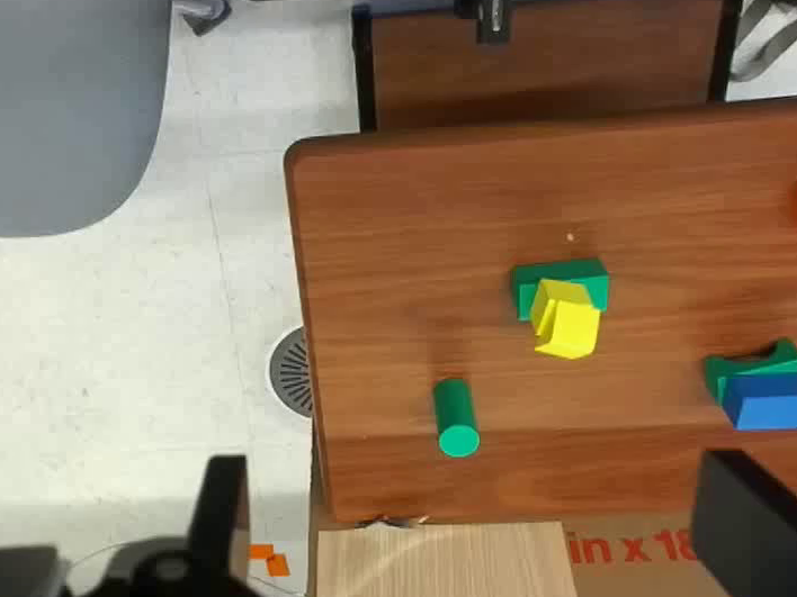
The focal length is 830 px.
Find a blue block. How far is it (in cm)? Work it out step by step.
Pixel: (773, 400)
Edges: (775, 373), (777, 429)
Size in pixels = √((777 - 775)² + (429 - 373)²) = 56 px
Real size ≈ 4.2 cm
Distance from the camera = focal length · real size / size in pixels = 830 · 4.2 / 56 = 62.2 cm
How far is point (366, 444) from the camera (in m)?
0.688
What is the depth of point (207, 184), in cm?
139.6
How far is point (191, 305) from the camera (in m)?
1.529
